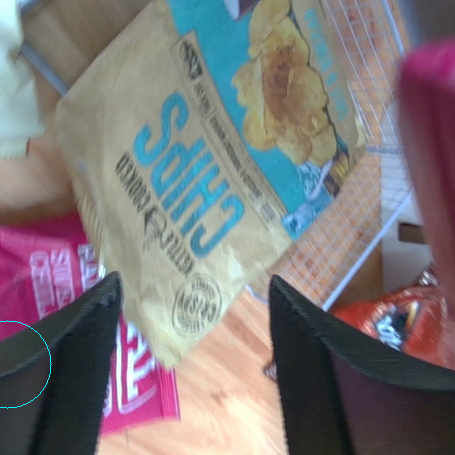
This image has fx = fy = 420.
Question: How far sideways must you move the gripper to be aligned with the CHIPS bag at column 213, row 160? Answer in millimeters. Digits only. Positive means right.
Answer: +12

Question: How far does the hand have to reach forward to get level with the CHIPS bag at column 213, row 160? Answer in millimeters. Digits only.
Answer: 145

